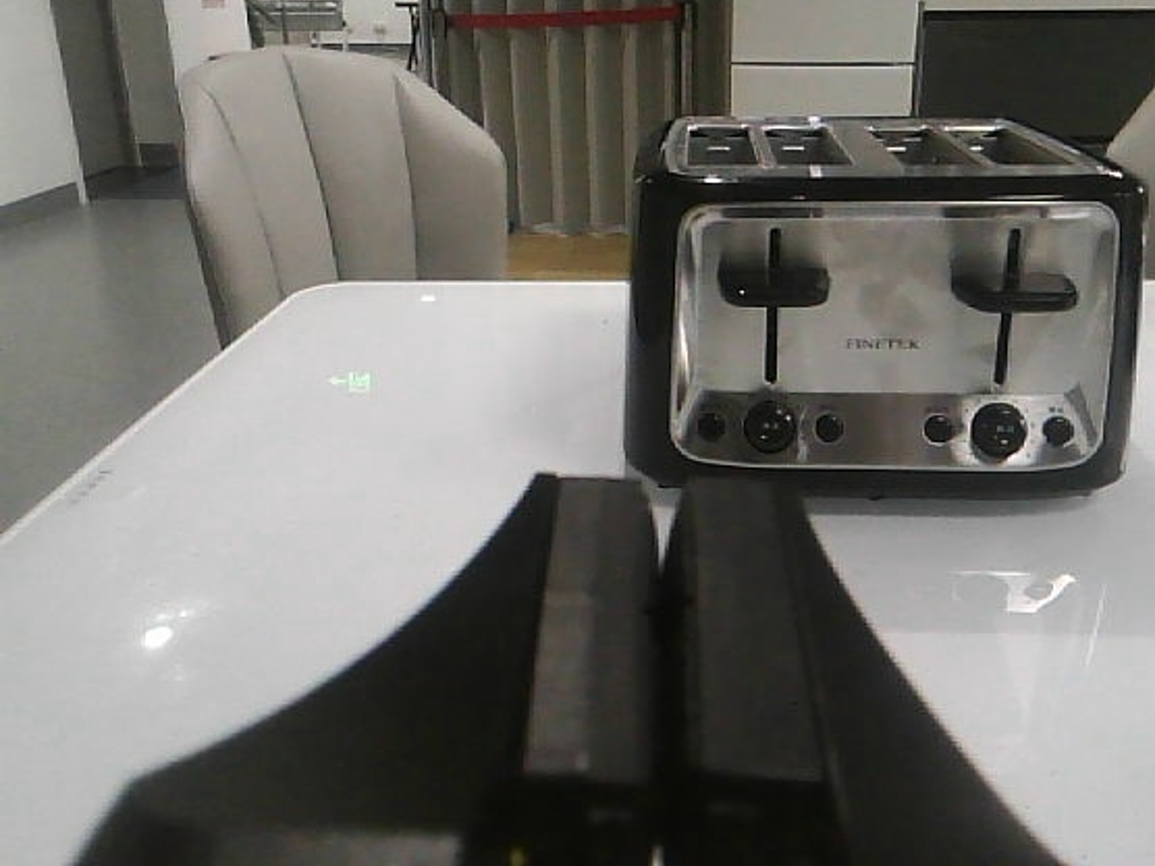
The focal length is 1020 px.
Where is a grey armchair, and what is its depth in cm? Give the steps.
Location: (329, 165)
Opposite edges: (191, 207), (488, 137)
Span in the image = sqrt((488 - 191)**2 + (207 - 137)**2) = 305 px
True span ~ 46.2 cm
Depth = focal length * true span / span in the image = 1020 * 46.2 / 305 = 154.5 cm
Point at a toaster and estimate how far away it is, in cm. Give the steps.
Location: (888, 306)
Opposite edges: (633, 304), (1138, 309)
Span in the image = sqrt((1138 - 633)**2 + (309 - 304)**2) = 505 px
True span ~ 24.7 cm
Depth = focal length * true span / span in the image = 1020 * 24.7 / 505 = 49.9 cm
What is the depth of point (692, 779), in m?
0.072
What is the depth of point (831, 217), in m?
0.488
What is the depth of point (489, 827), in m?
0.064
